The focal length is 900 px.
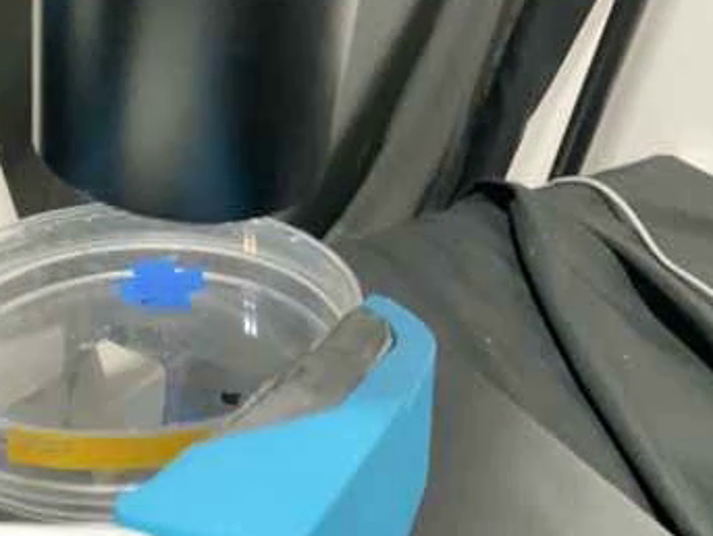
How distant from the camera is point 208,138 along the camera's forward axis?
0.113 m

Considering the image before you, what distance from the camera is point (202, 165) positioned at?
114 mm

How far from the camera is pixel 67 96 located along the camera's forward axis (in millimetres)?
115

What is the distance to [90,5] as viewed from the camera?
4.27 inches

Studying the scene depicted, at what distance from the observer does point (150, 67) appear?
109mm

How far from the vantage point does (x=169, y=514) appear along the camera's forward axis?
7.5 centimetres

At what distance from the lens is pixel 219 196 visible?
116 mm

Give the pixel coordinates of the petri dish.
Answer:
(40,364)

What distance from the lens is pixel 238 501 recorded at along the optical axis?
0.077m
